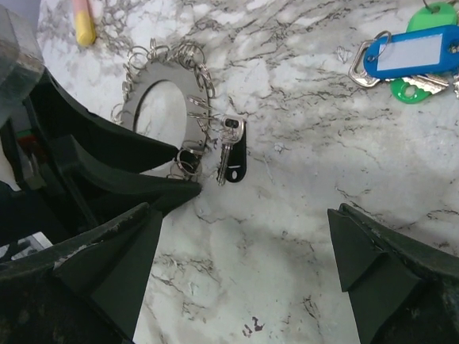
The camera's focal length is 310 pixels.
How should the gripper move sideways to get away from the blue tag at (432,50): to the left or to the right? left
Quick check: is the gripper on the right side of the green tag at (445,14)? no
